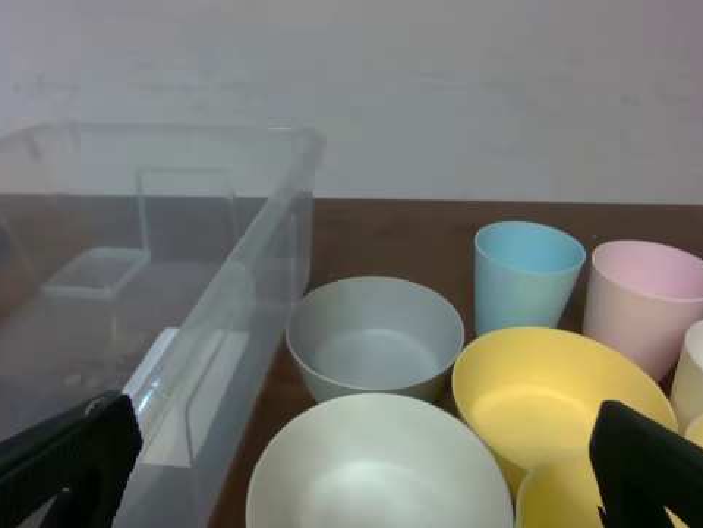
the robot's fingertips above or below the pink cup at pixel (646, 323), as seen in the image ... Below.
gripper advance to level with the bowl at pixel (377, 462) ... 12.7 cm.
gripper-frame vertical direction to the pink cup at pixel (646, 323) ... Down.
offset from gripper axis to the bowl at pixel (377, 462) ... 1.0 cm to the right and 14.5 cm down.
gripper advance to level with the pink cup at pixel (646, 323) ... 18.6 cm.
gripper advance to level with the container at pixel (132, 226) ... 37.1 cm.
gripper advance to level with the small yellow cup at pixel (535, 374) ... 19.8 cm.
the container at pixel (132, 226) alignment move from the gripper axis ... 22.7 cm to the left and 9.3 cm down.
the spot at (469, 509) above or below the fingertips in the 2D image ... Below.
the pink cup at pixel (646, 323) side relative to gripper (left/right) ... Right.
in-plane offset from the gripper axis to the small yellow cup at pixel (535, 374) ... 12.3 cm to the right and 13.8 cm down.
